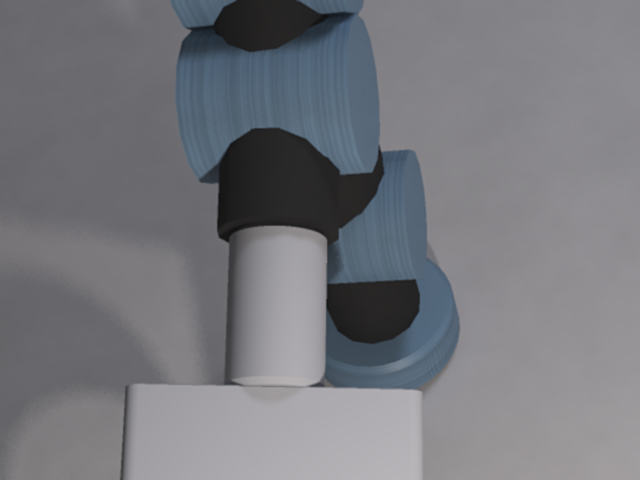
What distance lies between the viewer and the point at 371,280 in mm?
796

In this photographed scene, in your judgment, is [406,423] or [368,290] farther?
[368,290]

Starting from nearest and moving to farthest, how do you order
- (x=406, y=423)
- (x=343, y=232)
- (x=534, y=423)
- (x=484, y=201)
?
(x=406, y=423) < (x=343, y=232) < (x=534, y=423) < (x=484, y=201)

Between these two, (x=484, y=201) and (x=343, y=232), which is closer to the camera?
(x=343, y=232)

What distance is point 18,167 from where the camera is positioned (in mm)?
1089

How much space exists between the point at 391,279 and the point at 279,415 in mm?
200

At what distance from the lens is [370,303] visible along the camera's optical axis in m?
0.827

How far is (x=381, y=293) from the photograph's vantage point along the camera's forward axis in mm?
823

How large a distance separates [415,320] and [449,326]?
0.022m

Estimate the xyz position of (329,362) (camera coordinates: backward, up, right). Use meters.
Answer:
(-0.861, -0.079, 0.006)

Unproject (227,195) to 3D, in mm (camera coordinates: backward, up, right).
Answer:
(-639, 21, -44)

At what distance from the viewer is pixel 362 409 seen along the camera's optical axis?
2.011 ft

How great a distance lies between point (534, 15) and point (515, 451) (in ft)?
1.289

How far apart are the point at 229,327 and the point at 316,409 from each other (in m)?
0.057

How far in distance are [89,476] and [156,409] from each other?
0.299 metres

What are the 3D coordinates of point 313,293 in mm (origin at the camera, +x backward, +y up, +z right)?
(-628, -25, -3)

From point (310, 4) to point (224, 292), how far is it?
1.168 feet

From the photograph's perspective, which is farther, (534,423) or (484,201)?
(484,201)

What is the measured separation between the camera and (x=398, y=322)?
851 mm

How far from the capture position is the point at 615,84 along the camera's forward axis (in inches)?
39.40

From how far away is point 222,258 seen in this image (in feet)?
3.215

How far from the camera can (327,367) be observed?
86.6 cm

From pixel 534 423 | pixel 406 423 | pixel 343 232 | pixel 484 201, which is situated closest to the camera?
pixel 406 423
